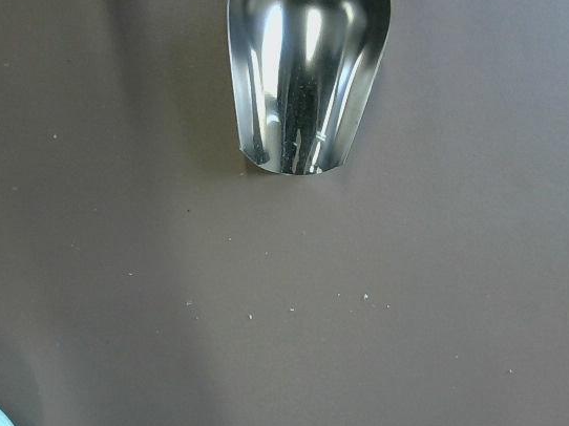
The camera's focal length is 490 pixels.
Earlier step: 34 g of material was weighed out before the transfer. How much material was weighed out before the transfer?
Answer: 34 g
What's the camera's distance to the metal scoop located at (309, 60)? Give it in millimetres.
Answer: 304 mm
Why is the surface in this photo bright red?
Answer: It isn't red; it's dull grey-brown.
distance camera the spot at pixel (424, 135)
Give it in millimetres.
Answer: 336 mm
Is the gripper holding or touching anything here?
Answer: Can't tell; no gripper fingers are visible.
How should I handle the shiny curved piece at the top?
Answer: Keep it steady and avoid pressing on its thin front edge, which could bend or scratch the surface.
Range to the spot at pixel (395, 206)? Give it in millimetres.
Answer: 340 mm
